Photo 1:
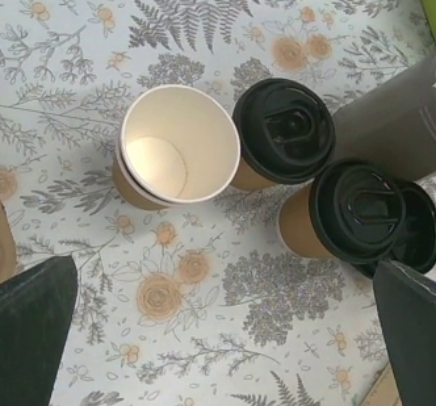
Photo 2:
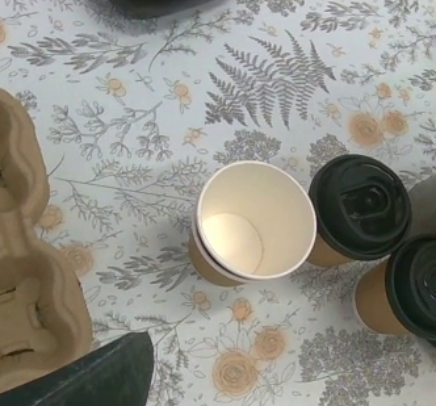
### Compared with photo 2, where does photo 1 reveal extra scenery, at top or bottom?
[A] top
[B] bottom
B

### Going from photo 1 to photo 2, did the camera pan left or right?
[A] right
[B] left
B

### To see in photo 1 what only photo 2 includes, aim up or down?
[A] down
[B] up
B

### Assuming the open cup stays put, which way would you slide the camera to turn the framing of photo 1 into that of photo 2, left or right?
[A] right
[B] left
B

